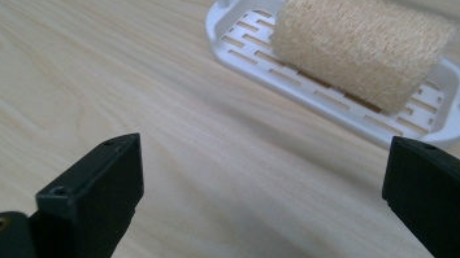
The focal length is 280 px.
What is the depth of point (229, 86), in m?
0.18
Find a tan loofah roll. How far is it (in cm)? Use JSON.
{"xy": [364, 43], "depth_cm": 13.5}
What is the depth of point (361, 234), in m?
0.13
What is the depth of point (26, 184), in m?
0.15
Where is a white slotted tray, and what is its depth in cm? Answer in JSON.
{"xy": [430, 122], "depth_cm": 16.1}
